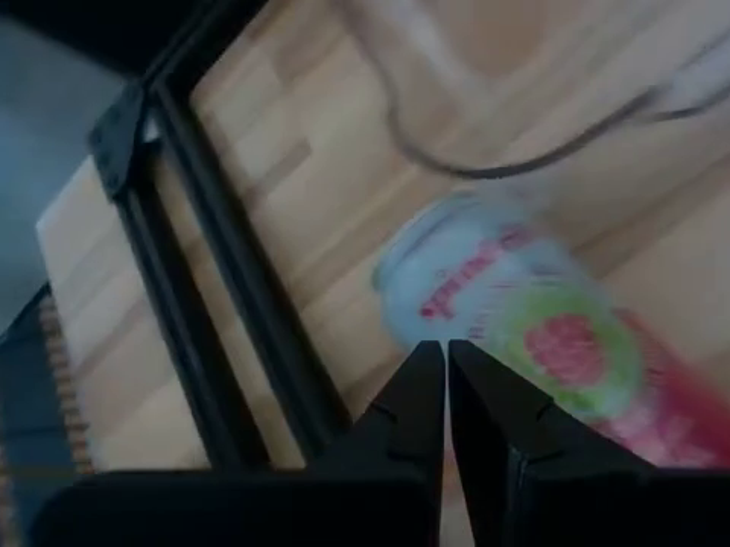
| depth of the spot at (3,325) | 1.9 meters |
| the spot at (40,94) z distance from camera | 2.1 meters |
| camera range to the spot at (431,151) | 0.2 meters |
| real distance the spot at (35,161) to the spot at (431,151) | 2.3 meters |
| the spot at (8,429) to the spot at (3,325) dist | 0.4 meters |
